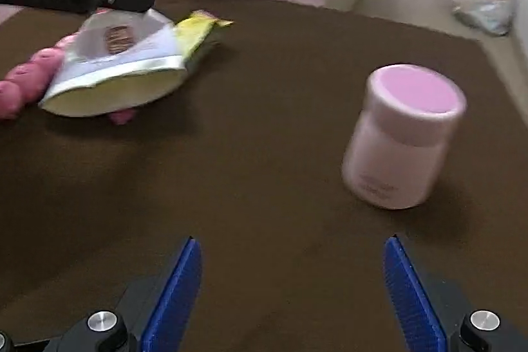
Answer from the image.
Where in the image do you see the yellow packet, and how far from the camera (in cm)? If it isn't there, say 'missing'.
(201,31), 29.7 cm
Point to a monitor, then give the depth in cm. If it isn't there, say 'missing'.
missing
At which pixel can you see a pink lidded jar, and how far away, in cm? If it isn't there, say 'missing'.
(398,139), 19.2 cm
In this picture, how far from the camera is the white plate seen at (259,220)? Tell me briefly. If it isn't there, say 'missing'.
missing
